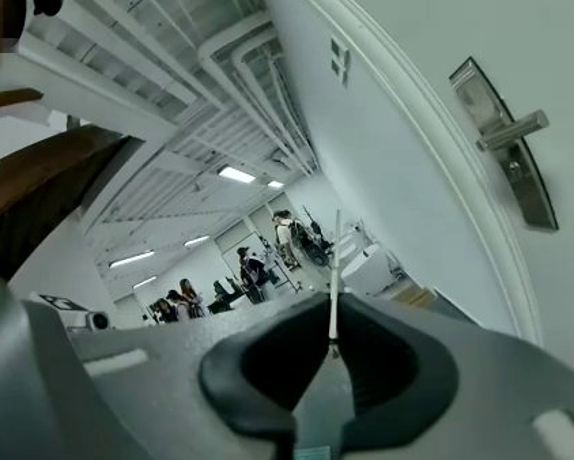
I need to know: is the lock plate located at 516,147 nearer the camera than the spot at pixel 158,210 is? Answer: yes
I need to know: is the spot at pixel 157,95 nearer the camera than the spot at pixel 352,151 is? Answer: no
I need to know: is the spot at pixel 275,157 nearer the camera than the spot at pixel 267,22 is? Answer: no
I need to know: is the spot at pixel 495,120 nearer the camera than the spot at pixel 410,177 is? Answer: yes
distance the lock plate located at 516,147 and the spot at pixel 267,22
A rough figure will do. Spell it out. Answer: one thousand five hundred forty-seven millimetres
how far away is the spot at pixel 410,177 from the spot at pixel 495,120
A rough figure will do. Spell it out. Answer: four hundred ninety-seven millimetres
